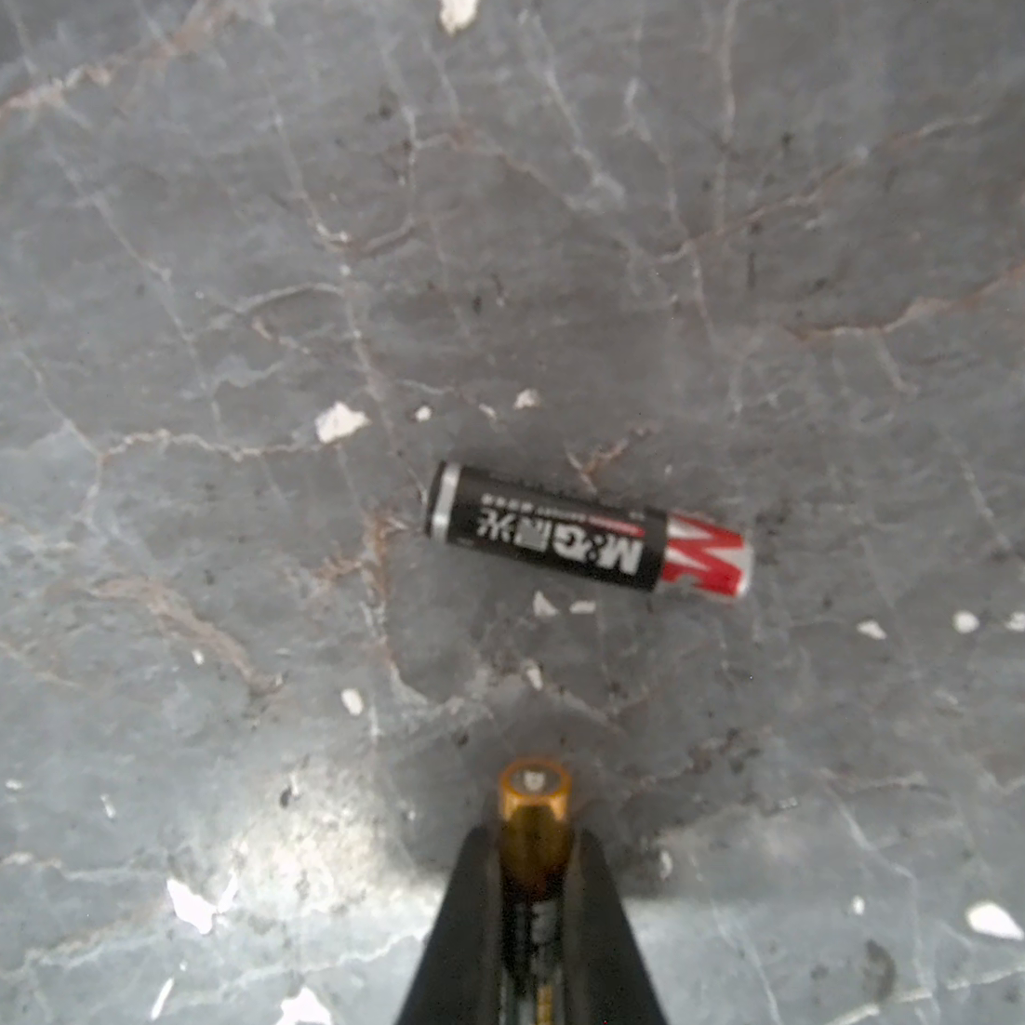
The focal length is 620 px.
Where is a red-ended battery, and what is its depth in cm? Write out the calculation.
Pixel: (646, 550)
Edge pixels: (427, 499), (750, 572)
Apparent size = √((750 − 427)² + (572 − 499)²) = 331 px
Real size ≈ 4.2 cm
Depth = focal length × real size / apparent size = 620 × 4.2 / 331 = 7.9 cm
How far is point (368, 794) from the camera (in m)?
0.10
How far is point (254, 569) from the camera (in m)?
0.09
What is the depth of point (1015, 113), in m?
0.08
